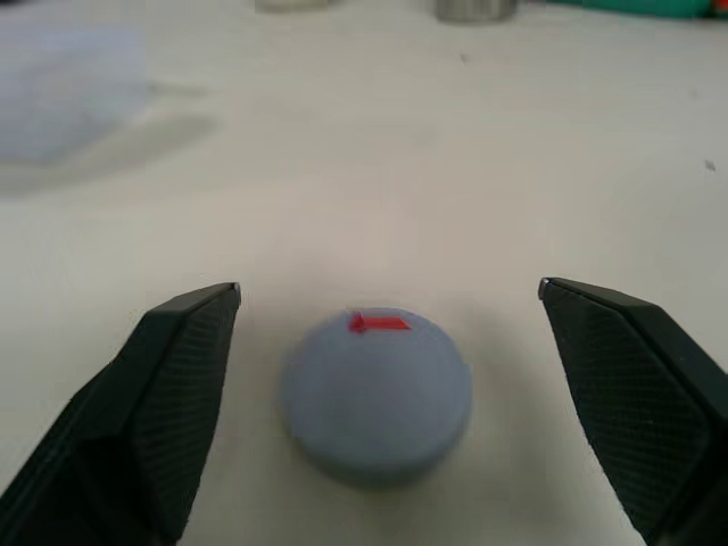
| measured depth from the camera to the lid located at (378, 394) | 0.11 metres |
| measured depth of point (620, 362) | 0.07 metres |
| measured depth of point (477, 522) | 0.09 metres |
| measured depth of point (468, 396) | 0.11 metres |
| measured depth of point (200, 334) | 0.08 metres |
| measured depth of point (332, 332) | 0.12 metres |
